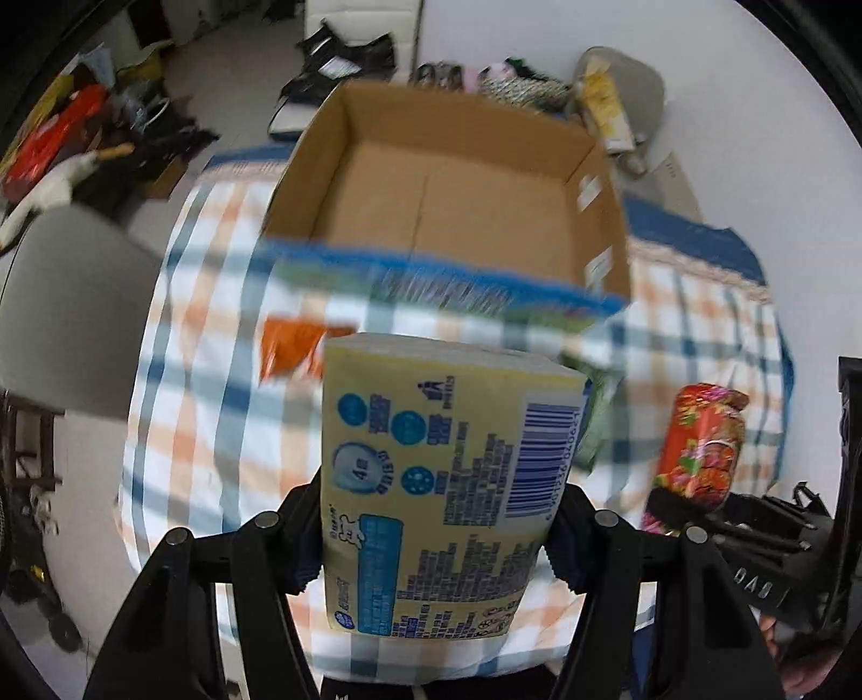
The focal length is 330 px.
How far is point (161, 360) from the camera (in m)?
0.286
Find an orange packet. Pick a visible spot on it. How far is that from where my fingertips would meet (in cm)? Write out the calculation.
Where the fingertips would meet: at (434, 451), depth ≈ 13.1 cm
Orange packet: at (291, 343), depth ≈ 29.3 cm
Forward = object depth - fingertip depth = 29.3 - 13.1 = 16.2 cm
Right of the fingertips ≈ -13.6 cm
Down from the fingertips ≈ -5.6 cm
Straight-line distance = sqrt(forward^2 + right^2 + down^2) = sqrt(16.2^2 + (-13.6)^2 + (-5.6)^2) = 21.9 cm
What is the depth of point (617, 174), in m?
0.840
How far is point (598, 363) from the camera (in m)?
0.355
